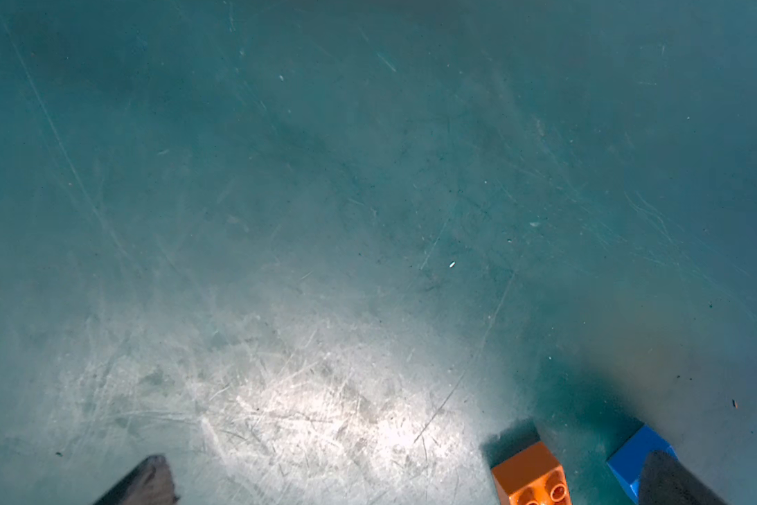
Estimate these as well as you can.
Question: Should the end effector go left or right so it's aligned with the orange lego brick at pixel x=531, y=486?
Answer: For the orange lego brick at pixel x=531, y=486, it's right.

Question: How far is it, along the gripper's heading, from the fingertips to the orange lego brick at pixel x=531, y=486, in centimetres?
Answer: It's 8.1 centimetres.

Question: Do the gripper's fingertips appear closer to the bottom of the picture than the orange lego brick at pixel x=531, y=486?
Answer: No.

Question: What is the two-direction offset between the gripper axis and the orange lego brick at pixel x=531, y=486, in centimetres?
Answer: The sideways and vertical offset from the gripper's axis to the orange lego brick at pixel x=531, y=486 is 6.2 centimetres to the right and 14.1 centimetres down.

